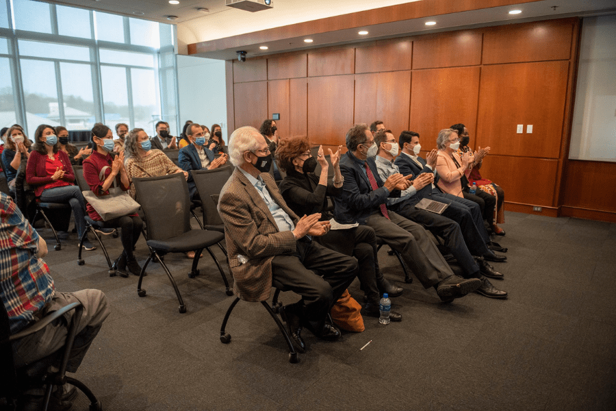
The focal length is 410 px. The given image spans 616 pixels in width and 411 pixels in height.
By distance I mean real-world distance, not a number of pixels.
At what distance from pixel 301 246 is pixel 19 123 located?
1154cm

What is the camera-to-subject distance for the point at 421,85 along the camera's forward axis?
7156mm

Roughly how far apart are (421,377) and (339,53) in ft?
23.4

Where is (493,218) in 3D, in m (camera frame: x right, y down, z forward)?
(2.29, 0.16, 5.02)

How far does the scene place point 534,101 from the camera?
6.11 meters

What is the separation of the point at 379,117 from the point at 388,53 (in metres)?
1.15

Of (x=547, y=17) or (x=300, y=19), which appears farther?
(x=300, y=19)

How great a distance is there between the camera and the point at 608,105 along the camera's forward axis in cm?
578

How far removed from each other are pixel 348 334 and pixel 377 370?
44cm

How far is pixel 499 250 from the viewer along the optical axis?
4.49 m

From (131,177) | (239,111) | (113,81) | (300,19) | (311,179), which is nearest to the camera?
(311,179)

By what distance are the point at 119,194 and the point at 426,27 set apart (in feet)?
17.5

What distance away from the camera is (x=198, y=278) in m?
3.76

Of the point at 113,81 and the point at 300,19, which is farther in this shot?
the point at 113,81

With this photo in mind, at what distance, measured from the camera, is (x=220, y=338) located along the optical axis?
2.68m

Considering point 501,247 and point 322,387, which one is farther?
point 501,247

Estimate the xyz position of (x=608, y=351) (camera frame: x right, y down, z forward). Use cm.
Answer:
(187, 91, 254)

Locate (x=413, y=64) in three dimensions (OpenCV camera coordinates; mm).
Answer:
(1866, -2493, 7184)

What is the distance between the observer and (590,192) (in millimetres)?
6082

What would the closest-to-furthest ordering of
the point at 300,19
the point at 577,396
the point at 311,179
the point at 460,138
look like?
the point at 577,396 → the point at 311,179 → the point at 460,138 → the point at 300,19

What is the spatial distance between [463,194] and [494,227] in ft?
2.75

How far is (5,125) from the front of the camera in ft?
34.8

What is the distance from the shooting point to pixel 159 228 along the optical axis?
3.40 meters
